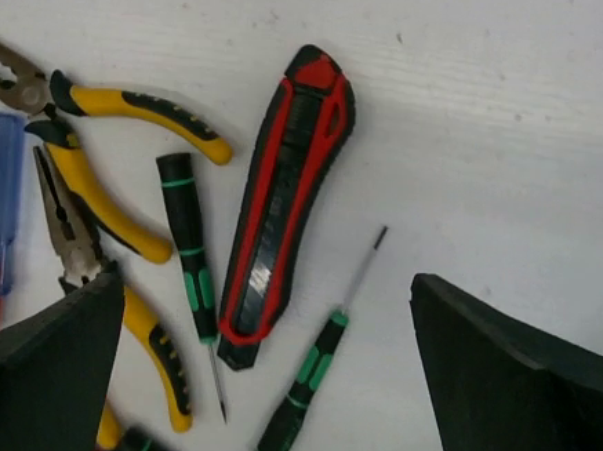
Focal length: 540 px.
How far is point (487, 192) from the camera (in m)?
0.256
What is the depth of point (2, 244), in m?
0.275
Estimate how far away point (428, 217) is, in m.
0.261
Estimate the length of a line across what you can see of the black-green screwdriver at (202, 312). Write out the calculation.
Physical size ~ 14.3 cm
Endpoints: (172, 153), (223, 419)
Size in pixels = sqrt((223 - 172)**2 + (419 - 153)**2) = 271 px
